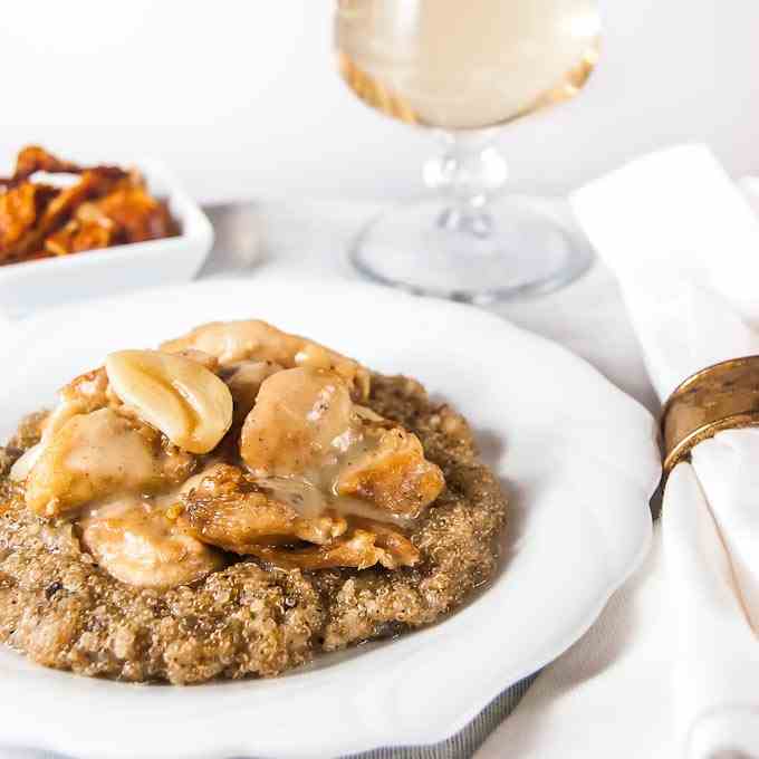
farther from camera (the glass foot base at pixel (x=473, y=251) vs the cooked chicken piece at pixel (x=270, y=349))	The glass foot base
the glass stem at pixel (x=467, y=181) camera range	59.7 cm
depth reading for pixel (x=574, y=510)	43.3 cm
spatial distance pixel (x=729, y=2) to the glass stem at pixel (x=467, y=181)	16.5 cm
